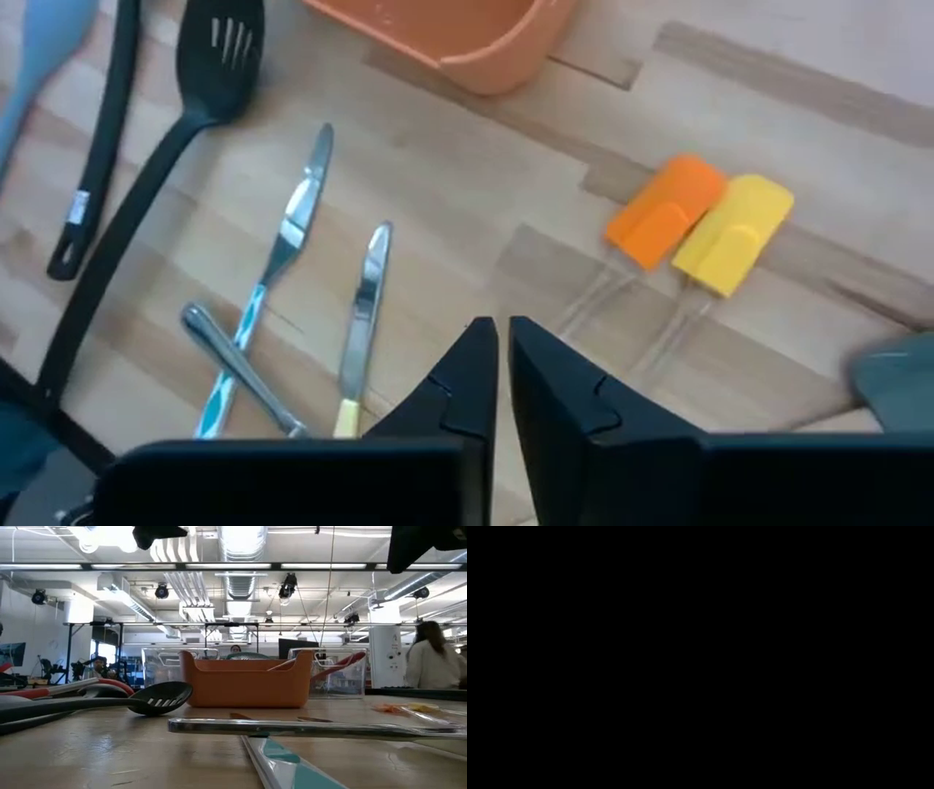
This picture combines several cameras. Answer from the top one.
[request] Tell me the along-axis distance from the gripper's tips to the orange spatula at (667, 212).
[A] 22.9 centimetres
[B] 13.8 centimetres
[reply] B
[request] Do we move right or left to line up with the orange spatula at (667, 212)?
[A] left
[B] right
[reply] B
